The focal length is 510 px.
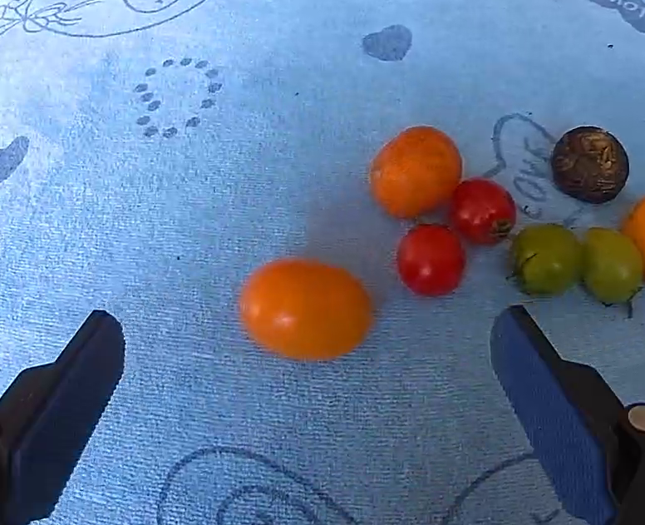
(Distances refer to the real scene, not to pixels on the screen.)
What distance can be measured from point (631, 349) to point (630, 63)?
20.6 cm

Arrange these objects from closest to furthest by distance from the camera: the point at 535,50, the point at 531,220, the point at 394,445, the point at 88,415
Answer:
the point at 88,415 → the point at 394,445 → the point at 531,220 → the point at 535,50

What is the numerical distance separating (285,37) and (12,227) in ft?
0.635

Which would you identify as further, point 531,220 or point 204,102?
point 204,102

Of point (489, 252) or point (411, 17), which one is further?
point (411, 17)

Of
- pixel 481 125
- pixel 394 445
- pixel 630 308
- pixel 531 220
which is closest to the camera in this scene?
pixel 394 445

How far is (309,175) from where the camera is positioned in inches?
9.08

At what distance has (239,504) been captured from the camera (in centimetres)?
15.7

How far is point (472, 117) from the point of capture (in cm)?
25.4

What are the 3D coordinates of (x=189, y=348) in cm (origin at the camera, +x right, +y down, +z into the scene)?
(-4.9, 3.3, 18.6)

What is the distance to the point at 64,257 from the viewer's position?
20.5 cm

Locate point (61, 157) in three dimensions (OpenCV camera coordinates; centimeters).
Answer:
(-13.5, -5.0, 23.6)

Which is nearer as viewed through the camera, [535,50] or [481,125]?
[481,125]

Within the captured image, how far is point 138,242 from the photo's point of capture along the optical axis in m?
0.210

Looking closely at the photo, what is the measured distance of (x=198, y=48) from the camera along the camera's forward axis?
28.5 centimetres

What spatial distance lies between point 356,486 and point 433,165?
123 millimetres

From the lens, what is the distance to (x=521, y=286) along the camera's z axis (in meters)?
0.200

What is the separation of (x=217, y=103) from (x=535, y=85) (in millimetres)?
182

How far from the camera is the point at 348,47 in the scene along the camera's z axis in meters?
0.284

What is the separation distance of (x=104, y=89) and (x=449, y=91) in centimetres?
19.9

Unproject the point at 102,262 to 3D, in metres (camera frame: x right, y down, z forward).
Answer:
(-0.093, 0.002, 0.205)

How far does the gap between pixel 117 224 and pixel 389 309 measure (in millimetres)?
123

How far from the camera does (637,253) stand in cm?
18.0
